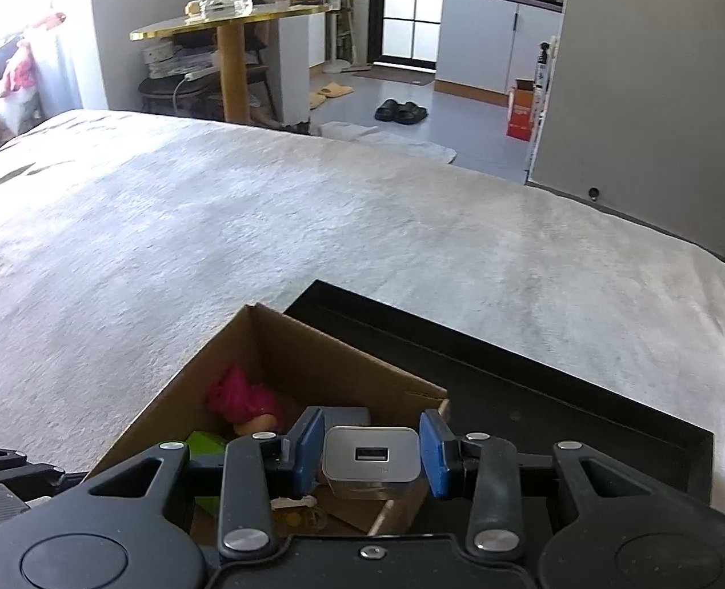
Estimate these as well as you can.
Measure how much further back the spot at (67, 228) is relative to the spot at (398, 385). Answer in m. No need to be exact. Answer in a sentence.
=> Compared with the spot at (398, 385), the spot at (67, 228) is farther from the lens by 0.29 m.
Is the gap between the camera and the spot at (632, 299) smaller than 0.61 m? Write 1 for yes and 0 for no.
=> 1
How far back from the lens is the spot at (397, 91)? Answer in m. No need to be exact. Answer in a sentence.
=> Measured from the camera, the spot at (397, 91) is 2.39 m away.
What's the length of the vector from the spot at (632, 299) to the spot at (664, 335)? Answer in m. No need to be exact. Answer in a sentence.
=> As the crow flies, the spot at (632, 299) to the spot at (664, 335) is 0.06 m.
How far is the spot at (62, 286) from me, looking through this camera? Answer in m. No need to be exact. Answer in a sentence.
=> Measured from the camera, the spot at (62, 286) is 0.43 m away.
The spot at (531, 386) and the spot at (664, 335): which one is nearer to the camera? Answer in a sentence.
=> Of the spot at (531, 386) and the spot at (664, 335), the shallower in depth is the spot at (531, 386).
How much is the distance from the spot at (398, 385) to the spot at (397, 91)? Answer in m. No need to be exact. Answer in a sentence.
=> The actual distance between the spot at (398, 385) and the spot at (397, 91) is close to 2.52 m.
